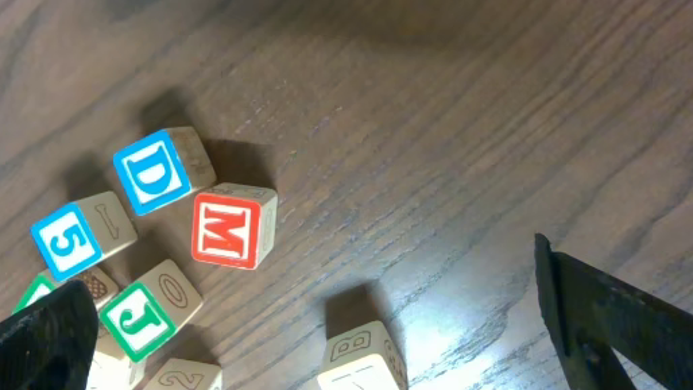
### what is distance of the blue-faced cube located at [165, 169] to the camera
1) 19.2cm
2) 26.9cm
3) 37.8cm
1

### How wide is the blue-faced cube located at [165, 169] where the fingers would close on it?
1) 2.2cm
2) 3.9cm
2

